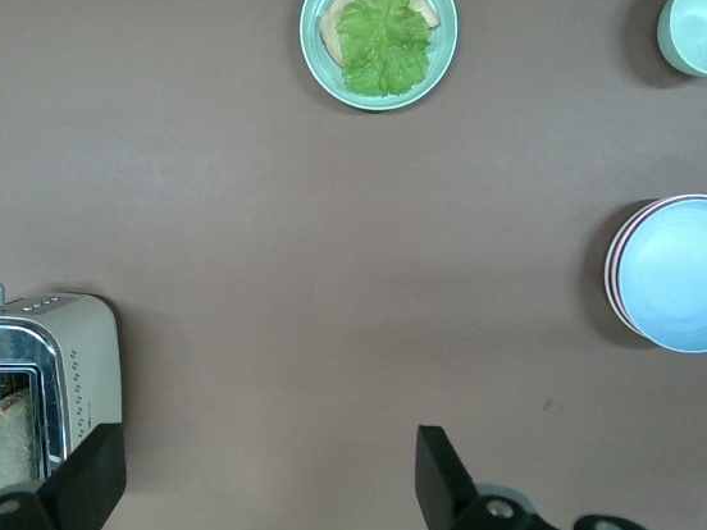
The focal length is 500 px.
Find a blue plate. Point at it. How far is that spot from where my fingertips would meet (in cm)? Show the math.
Where the fingertips would meet: pixel (270, 455), depth ≈ 16.4 cm
Blue plate: pixel (662, 265), depth ≈ 65.9 cm
Forward = object depth − fingertip depth = 65.9 − 16.4 = 49.5 cm
Right of the fingertips ≈ 49.5 cm
Down from the fingertips ≈ -6.5 cm
Total distance = √(forward² + right² + down²) = √(49.5² + 49.5² + (-6.5)²) = 70.3 cm
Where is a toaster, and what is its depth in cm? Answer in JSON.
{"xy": [45, 346], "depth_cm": 51.7}
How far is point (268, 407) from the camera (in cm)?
69.6
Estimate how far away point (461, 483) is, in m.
0.12
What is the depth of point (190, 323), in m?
0.68
